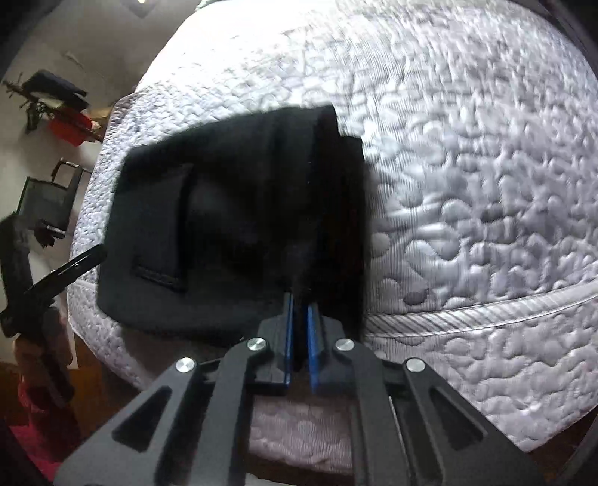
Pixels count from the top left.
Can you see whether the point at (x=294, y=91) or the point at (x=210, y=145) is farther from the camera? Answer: the point at (x=294, y=91)
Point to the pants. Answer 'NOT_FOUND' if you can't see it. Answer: (x=239, y=209)
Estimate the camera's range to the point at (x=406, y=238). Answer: approximately 131 millimeters
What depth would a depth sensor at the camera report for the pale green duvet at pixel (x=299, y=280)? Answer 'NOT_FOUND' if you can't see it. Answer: NOT_FOUND
